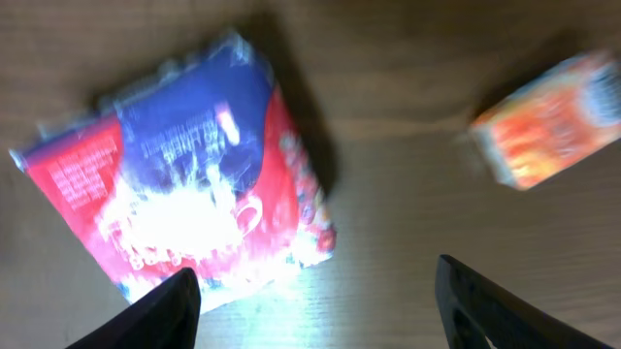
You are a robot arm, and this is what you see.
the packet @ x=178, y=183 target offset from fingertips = Left by 3 in / up by 0 in / forward by 3 in
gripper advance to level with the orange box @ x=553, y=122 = 4 in
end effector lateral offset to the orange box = Right by 6 in
